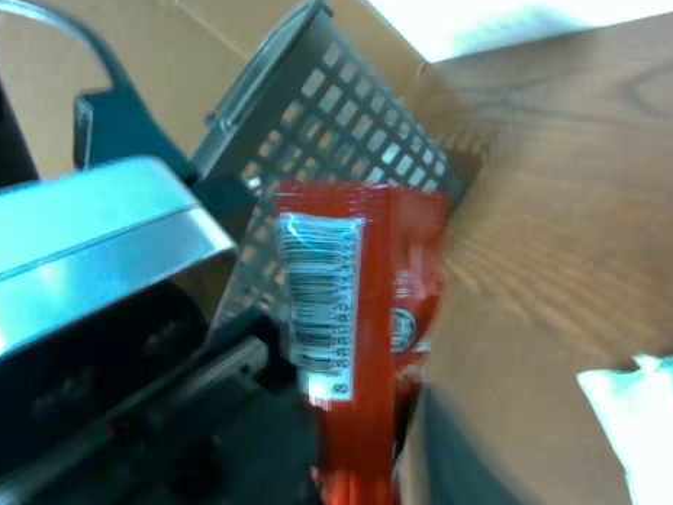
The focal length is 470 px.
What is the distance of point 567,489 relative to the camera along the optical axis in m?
0.304

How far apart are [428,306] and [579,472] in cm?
29.9

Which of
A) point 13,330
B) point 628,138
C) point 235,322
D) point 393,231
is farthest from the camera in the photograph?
point 628,138

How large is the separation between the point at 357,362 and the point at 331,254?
0.059 ft

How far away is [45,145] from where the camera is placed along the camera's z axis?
810 mm

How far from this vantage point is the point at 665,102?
0.407 metres

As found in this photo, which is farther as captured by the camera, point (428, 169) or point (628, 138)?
point (428, 169)

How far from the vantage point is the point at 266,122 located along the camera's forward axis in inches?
17.87

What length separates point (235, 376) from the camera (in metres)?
0.124

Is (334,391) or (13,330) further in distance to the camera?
(334,391)

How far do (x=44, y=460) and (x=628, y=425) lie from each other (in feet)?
0.973

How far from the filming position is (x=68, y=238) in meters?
0.063

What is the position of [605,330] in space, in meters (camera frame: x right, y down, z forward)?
(0.201, 0.058, 0.340)

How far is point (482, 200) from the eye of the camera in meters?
0.544

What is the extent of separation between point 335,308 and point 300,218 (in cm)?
1.6

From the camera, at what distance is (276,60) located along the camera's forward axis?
0.440 metres

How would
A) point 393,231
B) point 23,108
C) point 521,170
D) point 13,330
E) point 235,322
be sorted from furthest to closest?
point 23,108
point 521,170
point 235,322
point 393,231
point 13,330

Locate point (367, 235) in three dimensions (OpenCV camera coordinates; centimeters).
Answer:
(0.5, -0.3, 7.6)

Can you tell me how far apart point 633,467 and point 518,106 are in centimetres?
45.4

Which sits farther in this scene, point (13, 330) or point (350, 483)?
point (350, 483)

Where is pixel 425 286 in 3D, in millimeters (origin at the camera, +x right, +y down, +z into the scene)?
(15, 6, 80)

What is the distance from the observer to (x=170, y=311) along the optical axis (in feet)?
0.252

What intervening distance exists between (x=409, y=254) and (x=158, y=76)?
0.882 meters
